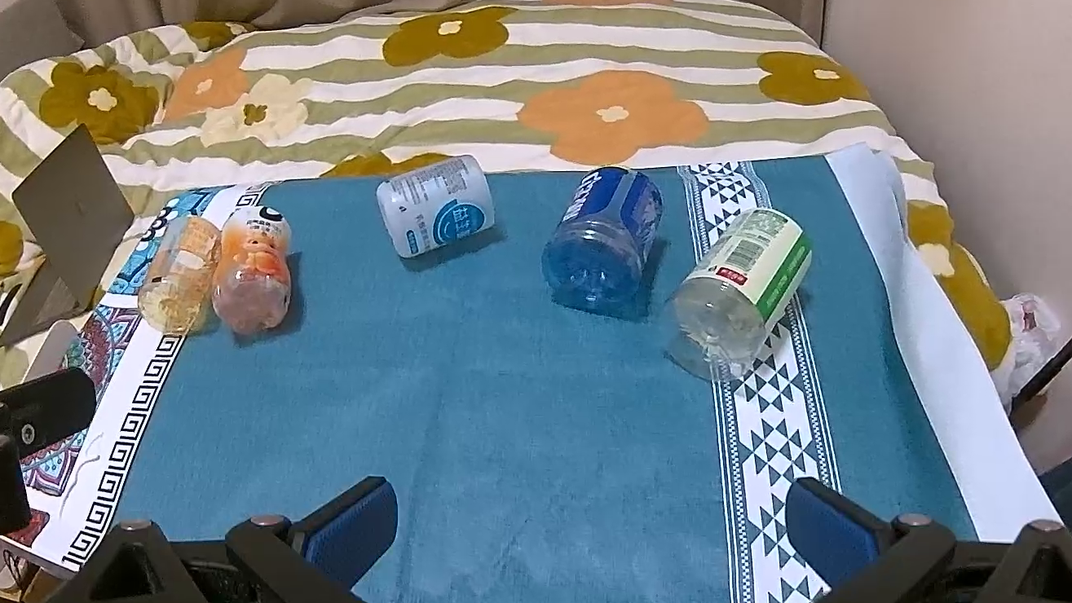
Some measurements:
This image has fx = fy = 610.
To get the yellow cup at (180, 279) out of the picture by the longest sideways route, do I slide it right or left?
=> Right
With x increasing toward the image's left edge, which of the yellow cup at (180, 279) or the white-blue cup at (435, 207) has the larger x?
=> The yellow cup
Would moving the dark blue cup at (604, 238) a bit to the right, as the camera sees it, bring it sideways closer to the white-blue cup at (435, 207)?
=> No
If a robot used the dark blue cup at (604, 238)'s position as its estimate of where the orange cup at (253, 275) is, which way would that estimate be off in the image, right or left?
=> Right
